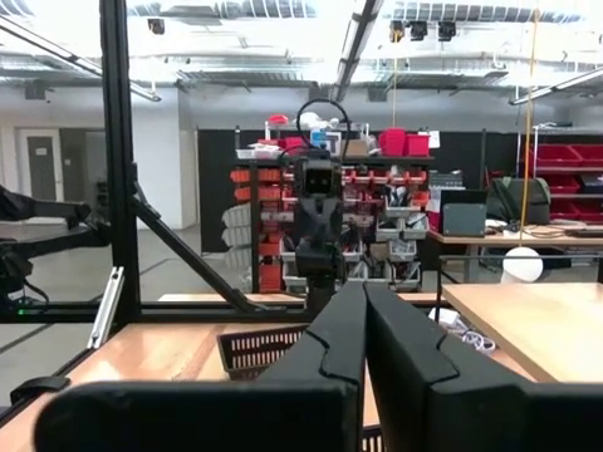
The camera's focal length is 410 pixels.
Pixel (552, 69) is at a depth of 417.3 centimeters.
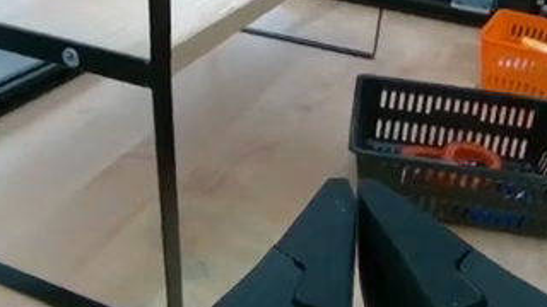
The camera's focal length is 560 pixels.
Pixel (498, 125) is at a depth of 40.9 centimeters.
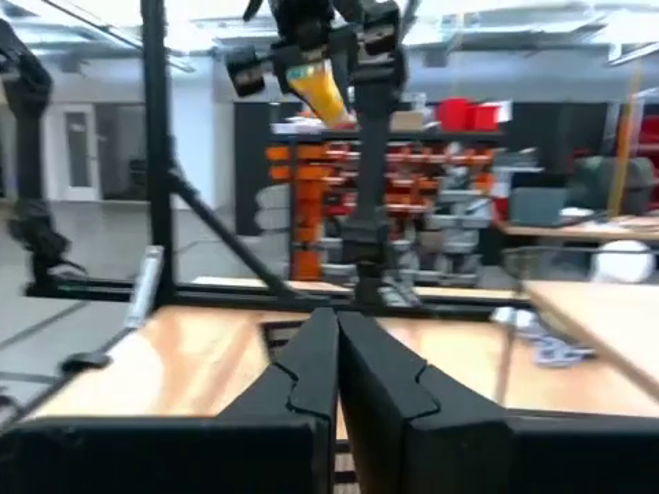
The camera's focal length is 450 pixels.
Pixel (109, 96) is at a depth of 439.4 centimeters.
